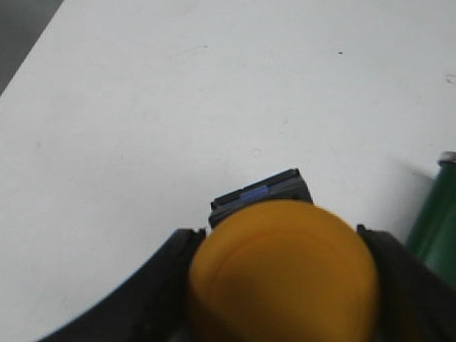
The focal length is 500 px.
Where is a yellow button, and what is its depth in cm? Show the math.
Position in the image: (283, 285)
Opposite edges: (188, 300), (378, 300)
Size in the image = 378 - 188 = 190 px
Actual size ≈ 3.9 cm
Depth = focal length · actual size / size in the image = 500 · 3.9 / 190 = 10.3 cm
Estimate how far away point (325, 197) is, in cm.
29.4
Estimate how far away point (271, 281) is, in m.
0.100
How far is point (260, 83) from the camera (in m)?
0.305
